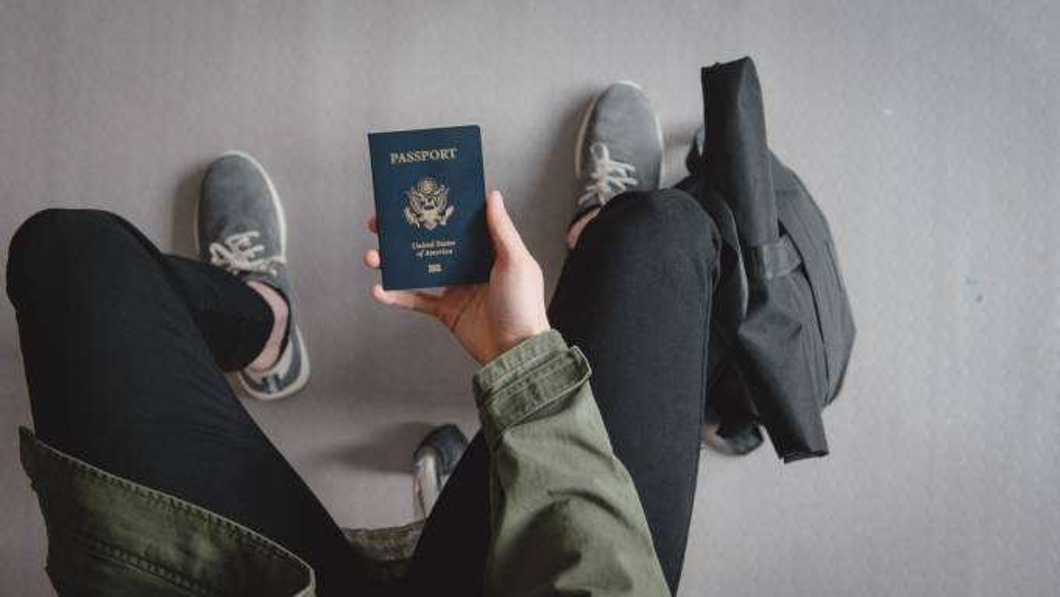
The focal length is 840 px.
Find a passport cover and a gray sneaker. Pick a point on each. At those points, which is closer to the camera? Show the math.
Passport cover: pixel (431, 208), depth ≈ 67.2 cm
Gray sneaker: pixel (251, 254), depth ≈ 97.1 cm
Comparison: 67.2 < 97.1
Closer to the camera: passport cover
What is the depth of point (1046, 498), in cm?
98.9
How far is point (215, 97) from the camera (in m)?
1.011
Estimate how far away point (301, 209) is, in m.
1.003
